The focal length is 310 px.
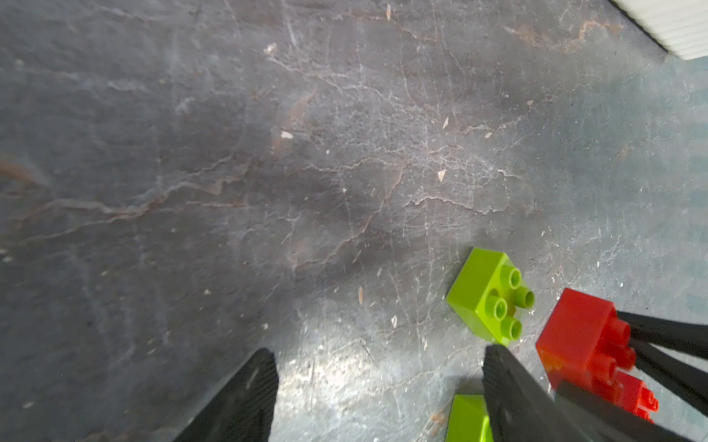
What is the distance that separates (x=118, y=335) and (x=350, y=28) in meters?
0.12

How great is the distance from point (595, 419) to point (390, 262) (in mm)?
94

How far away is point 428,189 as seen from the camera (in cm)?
14.3

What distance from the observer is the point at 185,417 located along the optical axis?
0.10 metres

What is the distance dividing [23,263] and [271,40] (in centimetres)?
8.8

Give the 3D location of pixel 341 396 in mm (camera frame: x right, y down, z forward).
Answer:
(-4, 64, 128)

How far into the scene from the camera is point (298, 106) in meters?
0.11

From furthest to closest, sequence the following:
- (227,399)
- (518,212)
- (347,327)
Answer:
(518,212), (347,327), (227,399)

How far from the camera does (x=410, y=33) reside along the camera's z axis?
0.13 meters

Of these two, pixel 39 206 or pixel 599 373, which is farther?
pixel 599 373

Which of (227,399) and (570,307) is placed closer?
(227,399)

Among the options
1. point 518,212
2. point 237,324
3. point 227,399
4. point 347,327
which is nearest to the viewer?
point 227,399

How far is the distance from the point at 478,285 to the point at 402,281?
0.120 feet

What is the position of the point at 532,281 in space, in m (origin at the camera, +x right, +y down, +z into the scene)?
(0.114, 0.036, 0.191)

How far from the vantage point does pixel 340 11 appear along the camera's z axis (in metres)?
0.12

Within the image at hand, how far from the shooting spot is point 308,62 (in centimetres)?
11.1

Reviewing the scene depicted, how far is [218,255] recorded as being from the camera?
102 millimetres

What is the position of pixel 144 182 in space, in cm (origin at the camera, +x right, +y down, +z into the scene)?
(-5.9, -1.1, 9.1)

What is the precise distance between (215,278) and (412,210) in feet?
0.27

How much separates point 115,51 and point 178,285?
0.209ft

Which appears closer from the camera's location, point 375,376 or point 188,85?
point 188,85

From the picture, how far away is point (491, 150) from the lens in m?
0.16

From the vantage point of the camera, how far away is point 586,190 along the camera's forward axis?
223mm
